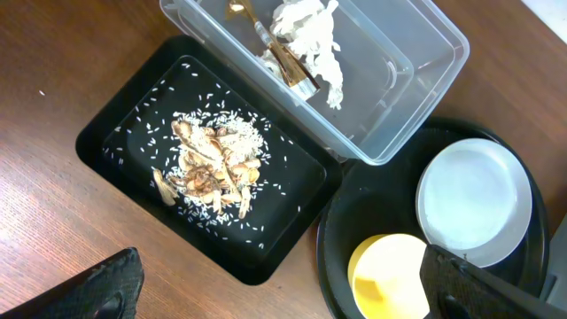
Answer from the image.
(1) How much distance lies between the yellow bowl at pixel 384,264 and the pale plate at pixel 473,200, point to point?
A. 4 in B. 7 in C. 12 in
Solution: B
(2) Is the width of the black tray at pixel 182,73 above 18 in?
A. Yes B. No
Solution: B
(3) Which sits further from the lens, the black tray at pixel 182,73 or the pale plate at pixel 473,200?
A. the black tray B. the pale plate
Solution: B
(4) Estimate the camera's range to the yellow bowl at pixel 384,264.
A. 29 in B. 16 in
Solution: B
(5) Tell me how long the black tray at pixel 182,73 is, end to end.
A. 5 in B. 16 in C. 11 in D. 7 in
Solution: C
